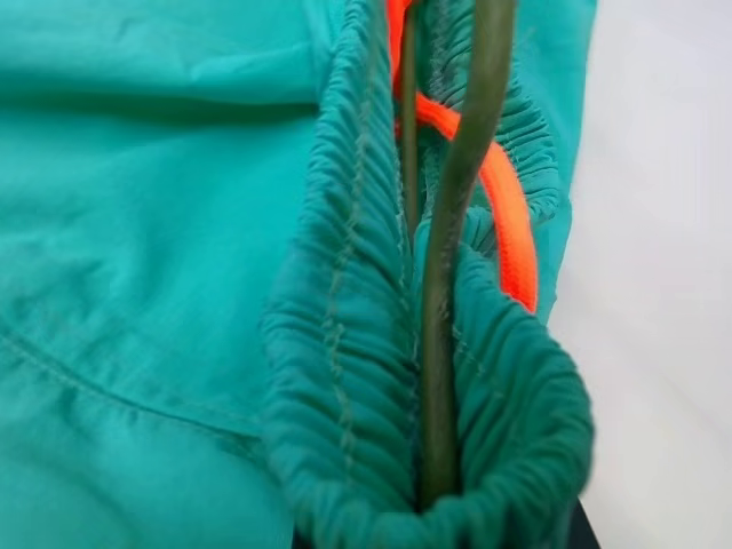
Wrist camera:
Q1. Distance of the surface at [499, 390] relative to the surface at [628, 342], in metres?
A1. 0.147 m

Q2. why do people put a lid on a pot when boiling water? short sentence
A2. A lid keeps the heat in so the water boils faster.

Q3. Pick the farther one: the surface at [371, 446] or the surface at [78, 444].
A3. the surface at [78, 444]

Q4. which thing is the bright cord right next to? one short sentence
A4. The orange cord is next to the long olive-green strand.

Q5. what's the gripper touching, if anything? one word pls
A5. Fabric

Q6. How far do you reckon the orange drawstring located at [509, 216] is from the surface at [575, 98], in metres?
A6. 0.109 m

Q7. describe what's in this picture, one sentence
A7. A close-up of a teal garment with a gathered elastic band, a bright orange cord and a long olive-green strand, lying on a white surface.

